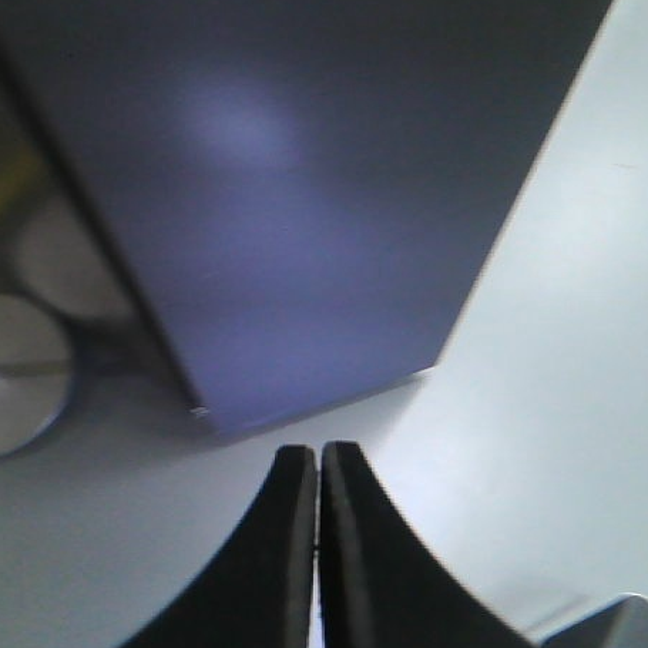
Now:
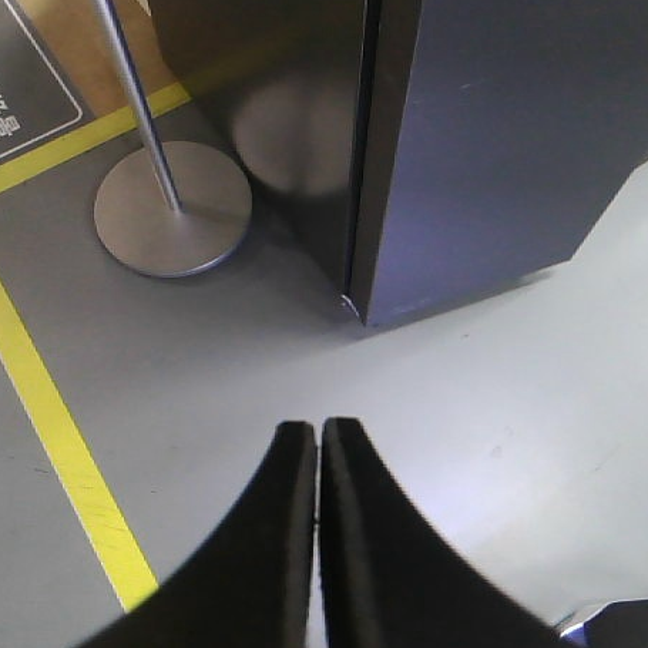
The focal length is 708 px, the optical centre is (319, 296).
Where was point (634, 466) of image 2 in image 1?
[519, 468]
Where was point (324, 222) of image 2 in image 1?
[143, 354]
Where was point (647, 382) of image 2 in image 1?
[504, 381]
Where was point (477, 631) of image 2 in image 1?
on the gripper
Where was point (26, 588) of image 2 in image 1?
out of view
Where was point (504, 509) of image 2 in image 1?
hidden
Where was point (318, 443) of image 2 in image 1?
on the gripper
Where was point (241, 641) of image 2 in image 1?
on the gripper
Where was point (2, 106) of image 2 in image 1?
out of view
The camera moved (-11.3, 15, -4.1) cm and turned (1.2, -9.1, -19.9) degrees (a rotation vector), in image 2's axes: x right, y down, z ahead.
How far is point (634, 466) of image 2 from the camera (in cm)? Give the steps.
In image 1: (519, 468)
Lens distortion: small
Without the rotation = (519, 468) rotated by (-1.2, 9.1, 19.9) degrees = (567, 574)
Shift in y = 574 - 466 = 108 px
Pixels from centre = 574 - 296 = 278 px
Depth = (focal length × move down - pixels from centre × move ahead) / shift = (708 × 15 - 278 × (-4.1)) / 108 = (10620 - (-1139.8)) / 108 = 11759.8 / 108 = 108.9 cm
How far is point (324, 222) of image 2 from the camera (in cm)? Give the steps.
In image 1: (143, 354)
Lens distortion: small
Without the rotation = (143, 354) rotated by (-1.2, 9.1, 19.9) degrees = (245, 324)
Shift in y = 324 - 222 = 102 px
Pixels from centre = 324 - 296 = 28 px
Depth = (focal length × move down - pixels from centre × move ahead) / shift = (708 × 15 - 28 × (-4.1)) / 102 = (10620 - (-114.8)) / 102 = 10734.8 / 102 = 105.2 cm
